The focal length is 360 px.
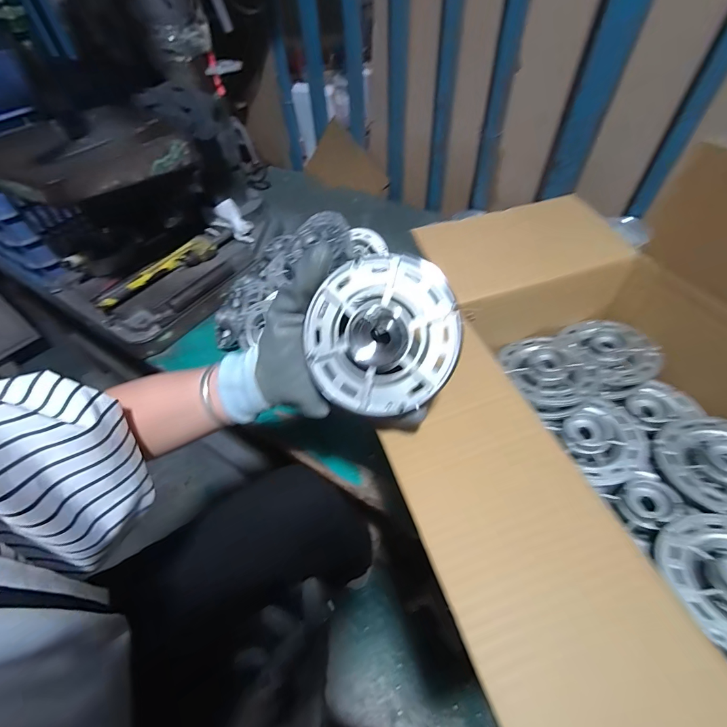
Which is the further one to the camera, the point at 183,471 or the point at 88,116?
the point at 183,471

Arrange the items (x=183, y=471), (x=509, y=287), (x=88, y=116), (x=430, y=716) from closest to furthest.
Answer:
(x=509, y=287), (x=88, y=116), (x=430, y=716), (x=183, y=471)

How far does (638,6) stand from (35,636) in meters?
1.007

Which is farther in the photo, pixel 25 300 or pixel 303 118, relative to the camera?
pixel 25 300

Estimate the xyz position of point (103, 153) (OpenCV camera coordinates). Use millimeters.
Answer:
(-390, -316, 549)

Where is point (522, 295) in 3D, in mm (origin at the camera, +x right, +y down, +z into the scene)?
(183, -79, 421)

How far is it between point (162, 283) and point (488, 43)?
31.04 inches

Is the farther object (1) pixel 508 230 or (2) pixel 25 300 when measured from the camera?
(2) pixel 25 300

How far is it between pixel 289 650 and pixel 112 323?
25.45 inches

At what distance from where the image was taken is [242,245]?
0.788 m

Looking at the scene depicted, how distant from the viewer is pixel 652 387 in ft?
1.459

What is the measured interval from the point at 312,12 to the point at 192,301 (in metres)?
0.986

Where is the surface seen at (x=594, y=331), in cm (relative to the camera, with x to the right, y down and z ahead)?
(29.5, -4.1, 46.7)

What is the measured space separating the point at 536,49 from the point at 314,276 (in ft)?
2.588

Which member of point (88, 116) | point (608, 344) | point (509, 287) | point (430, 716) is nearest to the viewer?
point (509, 287)

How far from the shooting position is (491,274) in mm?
418

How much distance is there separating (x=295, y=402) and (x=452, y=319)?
0.462ft

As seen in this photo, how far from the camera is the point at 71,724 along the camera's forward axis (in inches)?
9.08

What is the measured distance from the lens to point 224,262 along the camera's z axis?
738 mm

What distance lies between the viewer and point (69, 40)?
98.5 cm

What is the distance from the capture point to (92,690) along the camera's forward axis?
26.0 cm

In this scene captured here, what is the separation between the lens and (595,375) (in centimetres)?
41.9

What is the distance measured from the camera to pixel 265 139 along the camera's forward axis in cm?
112.2
